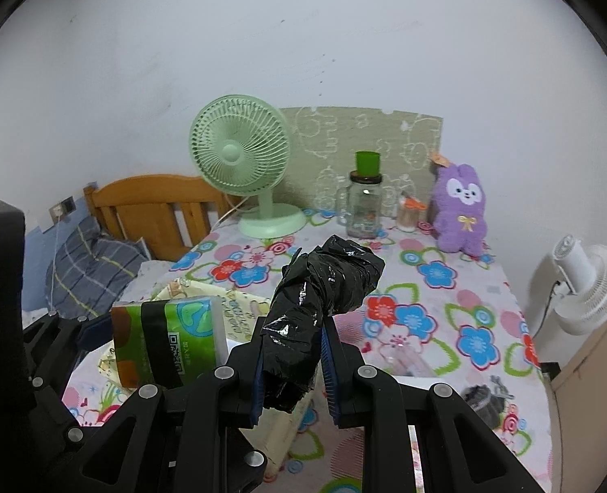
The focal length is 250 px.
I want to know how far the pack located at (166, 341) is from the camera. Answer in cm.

11.3 cm.

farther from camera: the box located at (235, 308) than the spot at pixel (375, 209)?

No.

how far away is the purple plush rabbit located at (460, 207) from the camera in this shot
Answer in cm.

46.7 cm.

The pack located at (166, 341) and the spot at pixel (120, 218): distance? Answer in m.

1.166 m.

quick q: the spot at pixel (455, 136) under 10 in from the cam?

No.

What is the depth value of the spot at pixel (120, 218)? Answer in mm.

951 mm.

